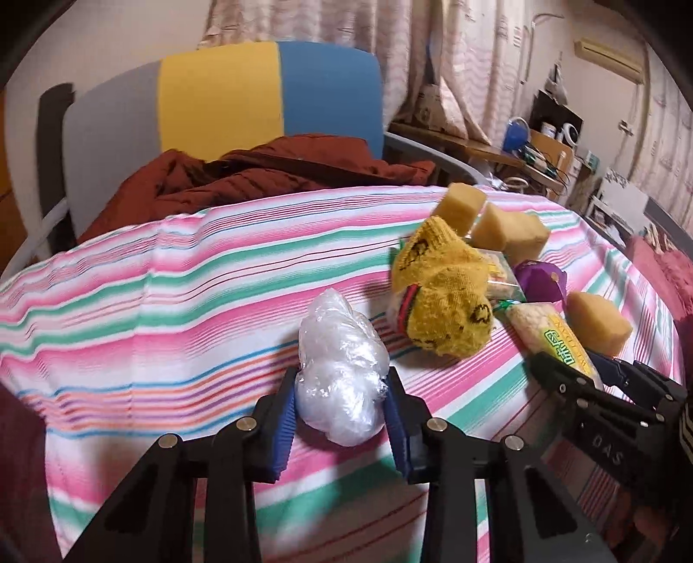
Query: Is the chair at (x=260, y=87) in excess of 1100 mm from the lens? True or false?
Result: false
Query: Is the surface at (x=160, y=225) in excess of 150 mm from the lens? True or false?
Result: true
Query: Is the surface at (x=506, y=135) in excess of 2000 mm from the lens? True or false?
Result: false
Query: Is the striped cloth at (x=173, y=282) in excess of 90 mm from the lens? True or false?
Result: true
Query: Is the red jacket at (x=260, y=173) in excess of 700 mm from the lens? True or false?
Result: false
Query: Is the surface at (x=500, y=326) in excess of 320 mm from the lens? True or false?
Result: false
